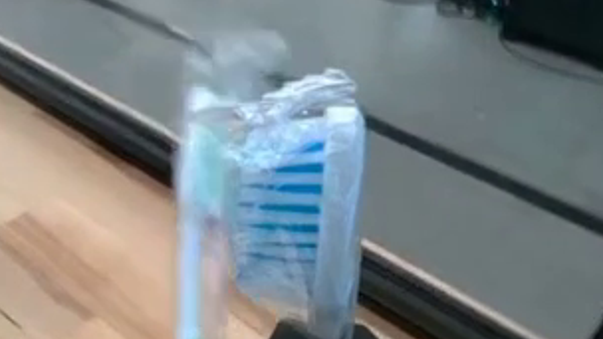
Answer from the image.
the spot at column 419, row 225 vs the spot at column 274, row 193, which is further away
the spot at column 419, row 225
How much distance lies between the spot at column 274, row 193 and the spot at column 419, row 225, point to point?
1.69 m
Estimate the distance from the camera to the spot at column 429, row 54.
2.62 m
What's the distance to the spot at column 534, row 20 from the camera position?
2.77 m
From this vantage point, how far off is the spot at column 496, row 90?
2.43 m
Please give distance of the spot at column 496, row 90 from the spot at column 106, row 44.
1.44 m
